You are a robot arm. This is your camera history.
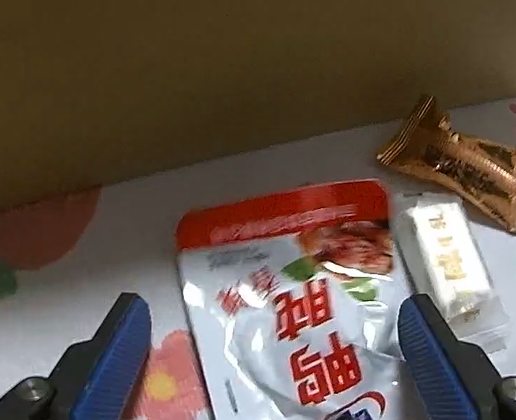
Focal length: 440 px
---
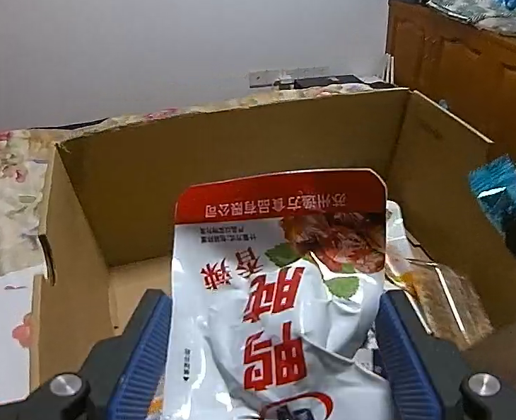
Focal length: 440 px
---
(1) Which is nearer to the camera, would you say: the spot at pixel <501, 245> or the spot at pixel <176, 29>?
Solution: The spot at pixel <501, 245>.
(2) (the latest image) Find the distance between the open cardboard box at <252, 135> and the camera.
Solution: Roughly 32.9 centimeters.
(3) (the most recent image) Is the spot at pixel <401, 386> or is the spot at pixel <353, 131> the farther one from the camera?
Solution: The spot at pixel <353, 131>.
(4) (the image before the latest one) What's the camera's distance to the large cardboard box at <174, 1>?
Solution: Roughly 9.7 centimeters.
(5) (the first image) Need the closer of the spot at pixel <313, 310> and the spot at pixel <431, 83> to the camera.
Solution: The spot at pixel <313, 310>.
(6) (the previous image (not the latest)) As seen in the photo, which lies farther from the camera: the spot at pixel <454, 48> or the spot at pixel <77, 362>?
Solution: The spot at pixel <454, 48>.
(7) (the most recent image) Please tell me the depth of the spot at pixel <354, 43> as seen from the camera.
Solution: Roughly 199.6 centimeters.
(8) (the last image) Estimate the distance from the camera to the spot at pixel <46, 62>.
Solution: Roughly 160.7 centimeters.
